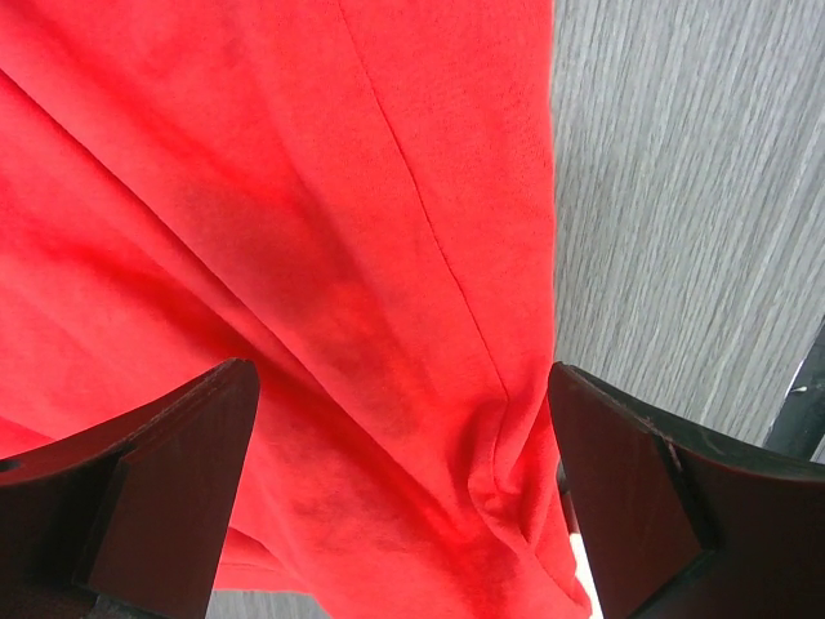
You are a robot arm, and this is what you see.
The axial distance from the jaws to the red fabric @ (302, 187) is 5.4 cm.
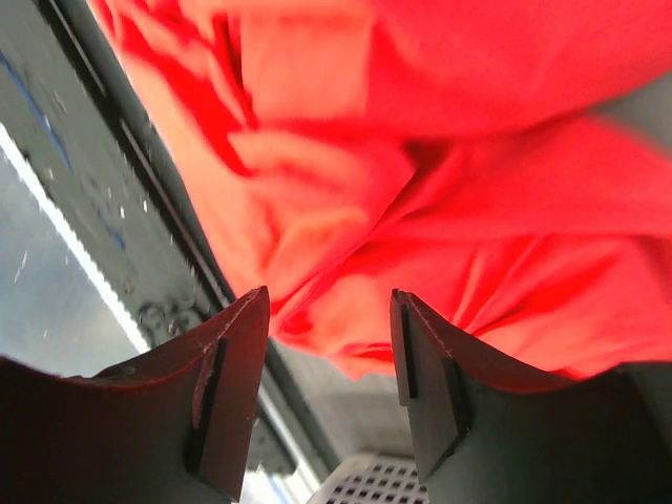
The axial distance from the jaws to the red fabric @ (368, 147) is 5.1 cm.
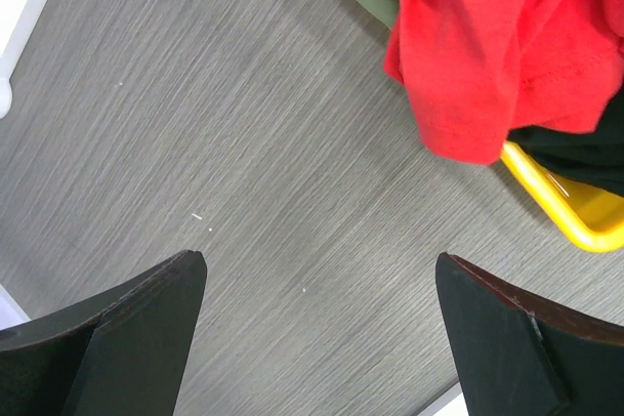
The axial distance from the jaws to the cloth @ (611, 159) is 6.2 cm.
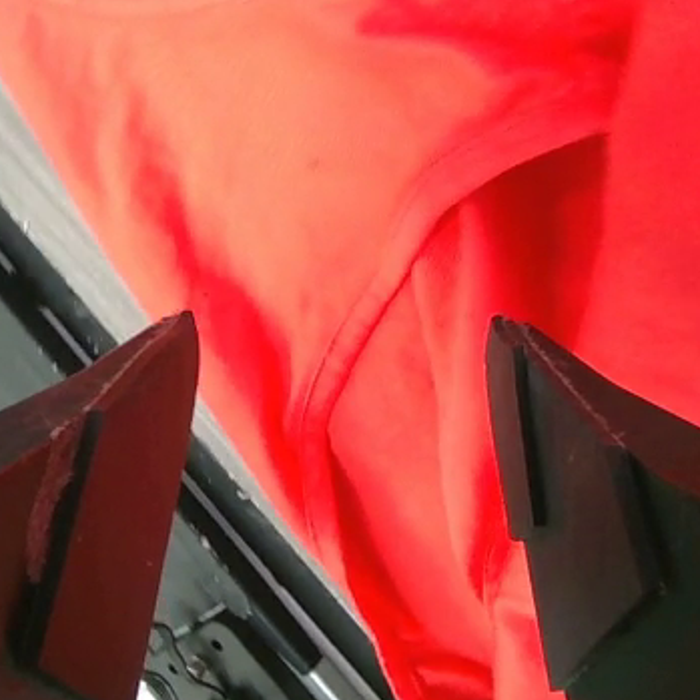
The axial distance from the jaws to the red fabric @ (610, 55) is 5.6 cm.
